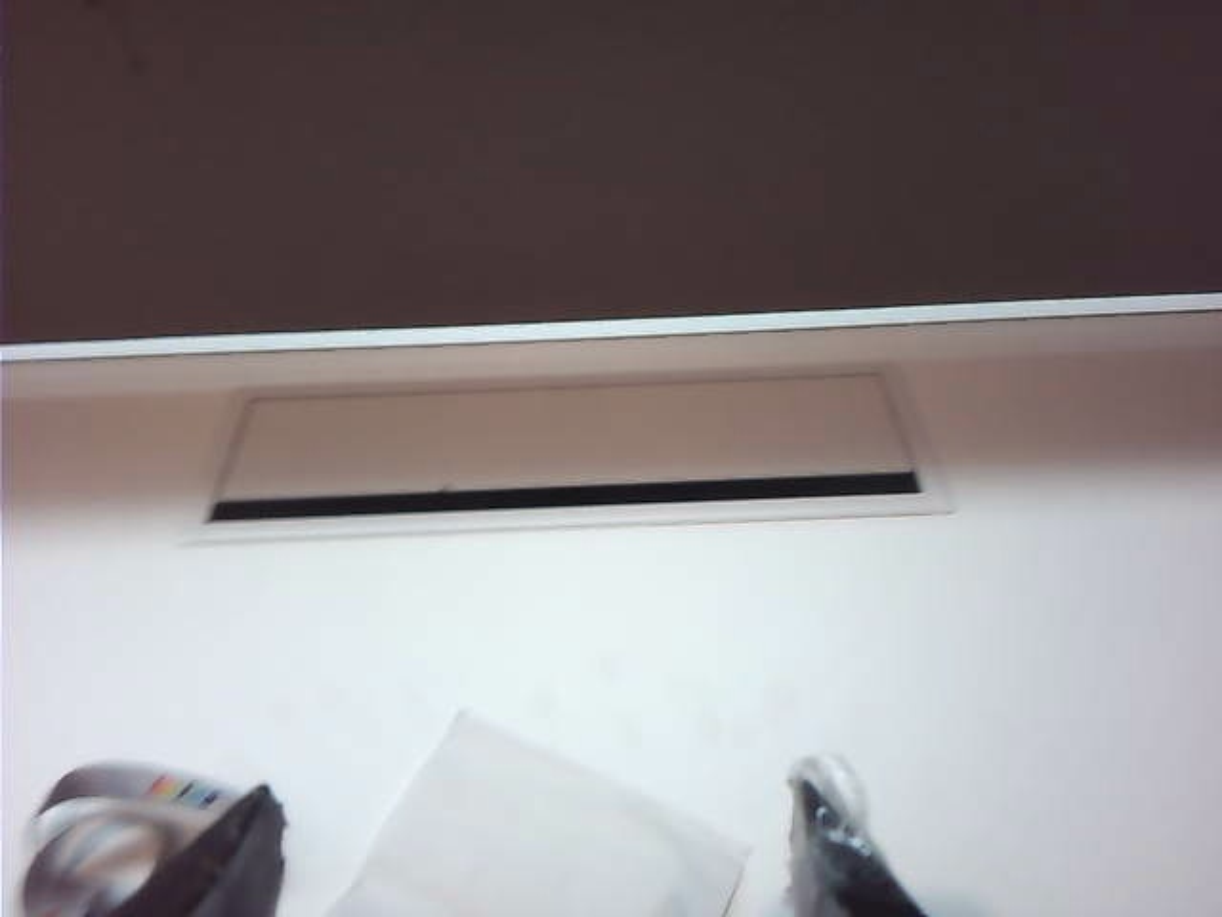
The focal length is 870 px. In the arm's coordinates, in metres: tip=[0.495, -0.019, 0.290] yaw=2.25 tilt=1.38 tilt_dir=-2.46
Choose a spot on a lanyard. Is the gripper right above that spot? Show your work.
Lanyard: pixel (104, 839)
Where the gripper would land: below the image
Offset right in the image ≈ -0.200 m
Offset up in the image ≈ 0.095 m
Image right, in the arm's axes = (cos(yaw), sin(yaw)) = (cos(2.25), sin(2.25)) = (-0.628, 0.778)
Image up, in the arm's axes = (-sin(yaw), cos(yaw)) = (-0.778, -0.628)
Move = offset right × image right + offset up × image up = -0.200 × (-0.628, 0.778) + 0.095 × (-0.778, -0.628) = (0.052, -0.215) m
Goal = tip + move = (0.495, -0.019) + (0.052, -0.215) = (0.547, -0.234) m
Length of the move = √(0.052² + (-0.215)²) = 0.221 m
Lined up (within 0.02 m)? 0.221 ≥ 0.02, so no
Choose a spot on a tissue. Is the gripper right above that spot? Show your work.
Tissue: pixel (545, 831)
Where the gripper would land: below the image
Offset right in the image ≈ -0.035 m
Offset up in the image ≈ 0.107 m
Image right, in the arm's axes = (cos(yaw), sin(yaw)) = (cos(2.25), sin(2.25)) = (-0.628, 0.778)
Image up, in the arm's axes = (-sin(yaw), cos(yaw)) = (-0.778, -0.628)
Move = offset right × image right + offset up × image up = -0.035 × (-0.628, 0.778) + 0.107 × (-0.778, -0.628) = (-0.061, -0.094) m
Goal = tip + move = (0.495, -0.019) + (-0.061, -0.094) = (0.434, -0.113) m
Length of the move = √((-0.061)² + (-0.094)²) = 0.112 m
Lined up (within 0.02 m)? 0.112 ≥ 0.02, so no
